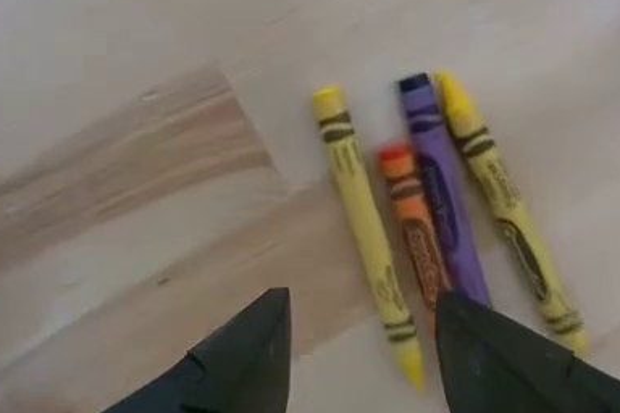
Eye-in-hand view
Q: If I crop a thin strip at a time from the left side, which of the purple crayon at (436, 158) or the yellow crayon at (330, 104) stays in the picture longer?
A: The purple crayon.
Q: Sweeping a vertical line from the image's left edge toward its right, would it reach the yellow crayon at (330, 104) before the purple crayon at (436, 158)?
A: Yes.
